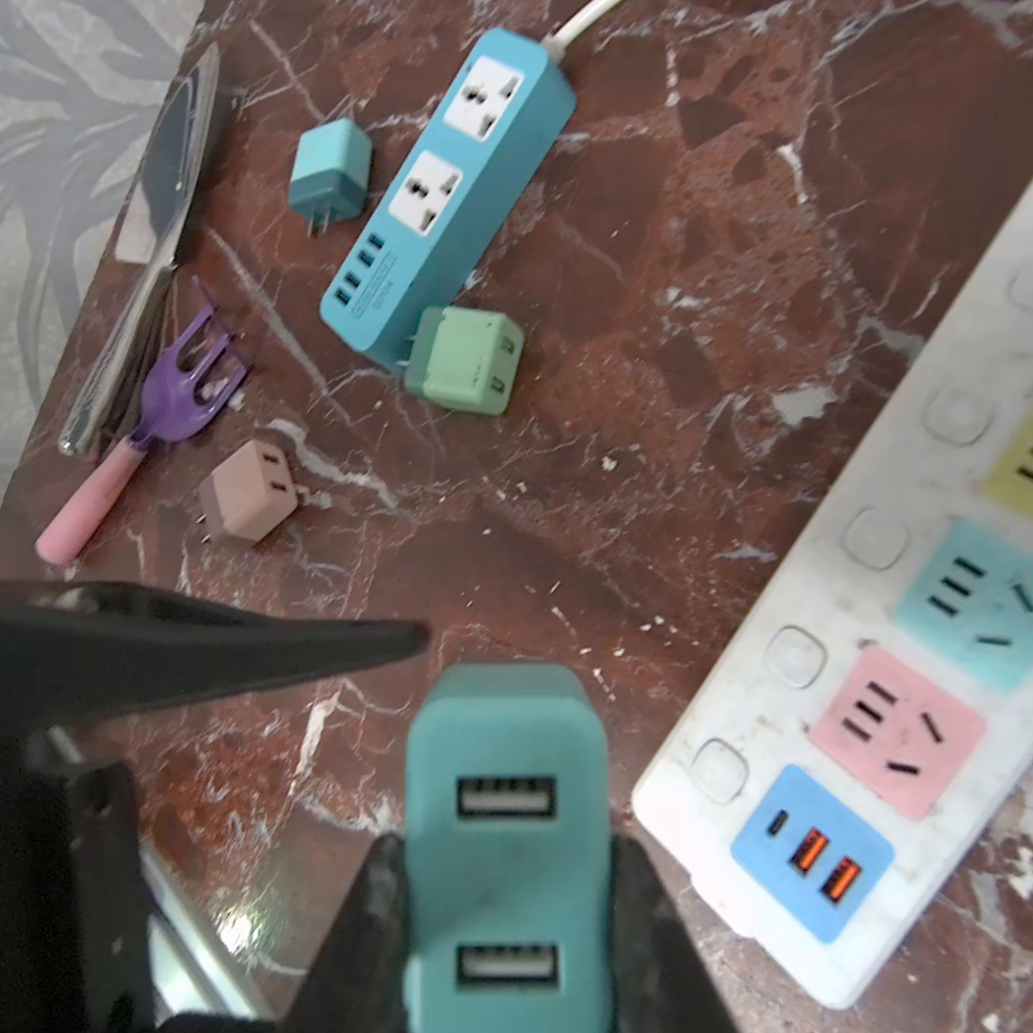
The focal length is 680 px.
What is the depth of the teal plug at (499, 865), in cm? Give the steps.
Real span ≈ 2.5 cm
Endpoints: (406, 867), (609, 864)
Span in the image = √((609 - 406)² + (867 - 864)²) = 203 px
Distance from the camera = focal length × real span / span in the image = 680 × 2.5 / 203 = 8.4 cm
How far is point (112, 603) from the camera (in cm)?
13.1
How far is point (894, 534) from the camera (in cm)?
20.8
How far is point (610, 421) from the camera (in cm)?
29.7
